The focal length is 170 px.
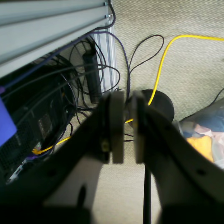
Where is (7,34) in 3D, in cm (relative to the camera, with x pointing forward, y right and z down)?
(17.9, -10.3, -7.7)

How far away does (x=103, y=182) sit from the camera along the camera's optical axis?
1141 millimetres

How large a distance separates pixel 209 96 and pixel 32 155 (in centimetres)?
66.8

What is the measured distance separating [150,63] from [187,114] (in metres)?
0.279

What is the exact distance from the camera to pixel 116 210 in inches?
53.08

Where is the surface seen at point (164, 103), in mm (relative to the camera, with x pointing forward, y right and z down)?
(671, 212, -34)

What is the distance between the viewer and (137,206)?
49.55 inches

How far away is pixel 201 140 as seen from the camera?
2.000 ft

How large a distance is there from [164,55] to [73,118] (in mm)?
487

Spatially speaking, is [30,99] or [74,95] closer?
[30,99]

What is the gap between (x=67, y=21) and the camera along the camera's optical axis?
28.7 cm

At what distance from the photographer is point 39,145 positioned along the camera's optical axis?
1.923 feet

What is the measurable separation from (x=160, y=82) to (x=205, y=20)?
0.802 feet

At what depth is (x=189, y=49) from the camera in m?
0.559

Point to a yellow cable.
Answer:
[163,56]

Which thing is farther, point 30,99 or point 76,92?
point 76,92

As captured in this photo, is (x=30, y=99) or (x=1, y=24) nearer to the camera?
(x=1, y=24)

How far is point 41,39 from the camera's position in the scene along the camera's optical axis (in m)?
0.228
